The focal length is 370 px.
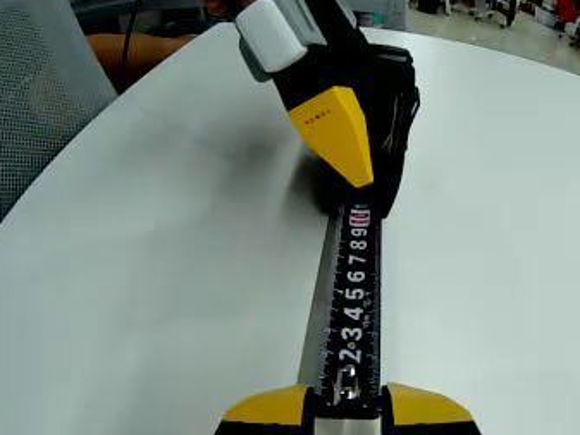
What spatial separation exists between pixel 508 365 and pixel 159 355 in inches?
6.51

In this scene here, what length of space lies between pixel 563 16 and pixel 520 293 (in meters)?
5.058

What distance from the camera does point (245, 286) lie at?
18.2cm

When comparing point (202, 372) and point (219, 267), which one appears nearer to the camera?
point (202, 372)

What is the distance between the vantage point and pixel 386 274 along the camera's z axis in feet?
0.600

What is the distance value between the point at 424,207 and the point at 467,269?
0.170ft

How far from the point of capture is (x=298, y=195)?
229 mm

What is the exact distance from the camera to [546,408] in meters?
0.120

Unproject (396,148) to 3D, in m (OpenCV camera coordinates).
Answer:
(0.056, -0.037, 0.183)

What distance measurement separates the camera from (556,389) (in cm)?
12.6

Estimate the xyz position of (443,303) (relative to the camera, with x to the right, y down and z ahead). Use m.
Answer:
(0.076, 0.044, 0.168)

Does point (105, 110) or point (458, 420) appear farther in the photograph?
point (105, 110)

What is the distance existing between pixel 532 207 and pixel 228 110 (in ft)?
0.855

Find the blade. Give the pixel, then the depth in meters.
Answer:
(350,289), 0.150 meters

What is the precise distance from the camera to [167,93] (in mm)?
344

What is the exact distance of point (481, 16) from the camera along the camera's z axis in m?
3.326

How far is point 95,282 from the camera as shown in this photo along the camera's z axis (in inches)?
7.25

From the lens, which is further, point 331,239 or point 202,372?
point 331,239
